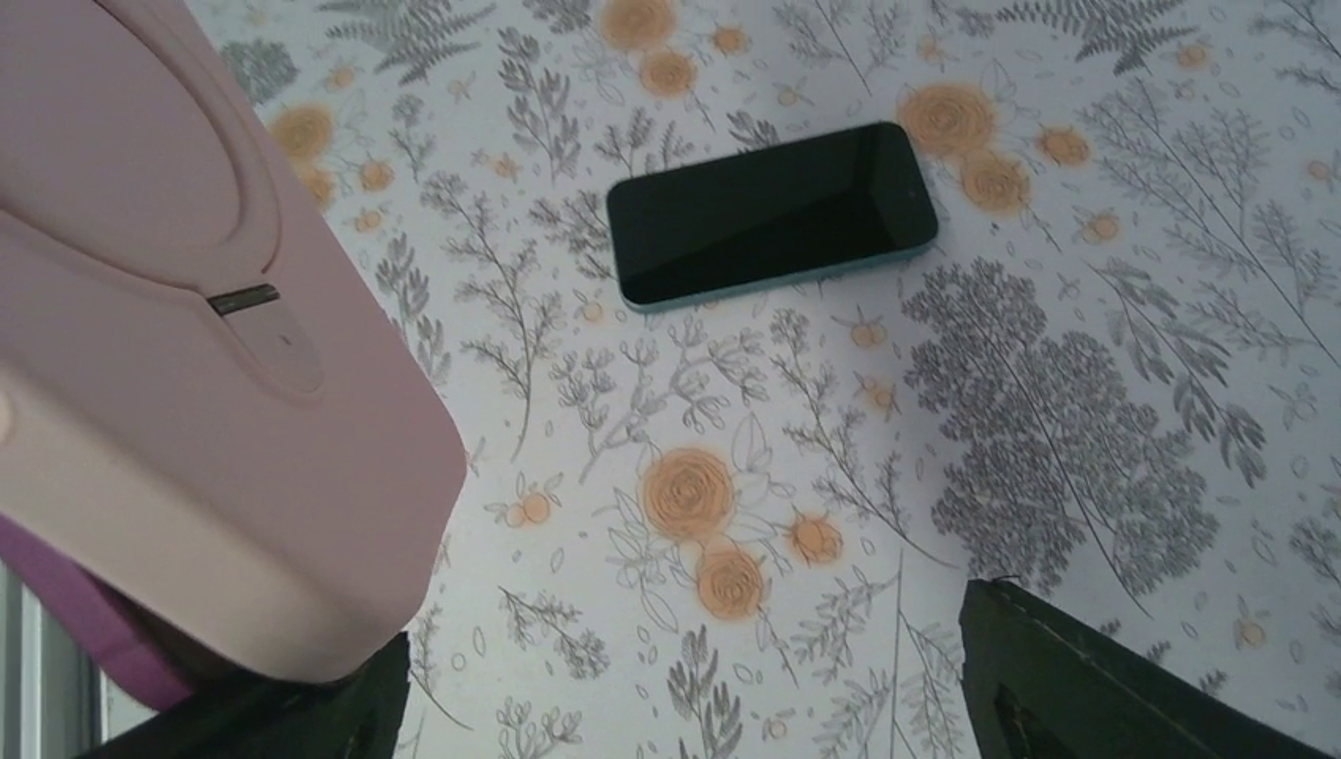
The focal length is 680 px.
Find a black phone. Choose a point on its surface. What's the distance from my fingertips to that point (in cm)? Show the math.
Where the fingertips would meet: at (687, 627), depth ≈ 9.5 cm
Black phone: at (807, 209), depth ≈ 31.3 cm
Forward = object depth − fingertip depth = 31.3 − 9.5 = 21.8 cm
Right of the fingertips ≈ 6.0 cm
Down from the fingertips ≈ -11.5 cm
Total distance = √(forward² + right² + down²) = √(21.8² + 6.0² + (-11.5)²) = 25.4 cm
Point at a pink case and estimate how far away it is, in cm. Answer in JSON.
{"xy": [234, 457], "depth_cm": 6.9}
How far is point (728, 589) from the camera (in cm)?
27.5
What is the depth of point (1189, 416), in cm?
27.6
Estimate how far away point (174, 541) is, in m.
0.062
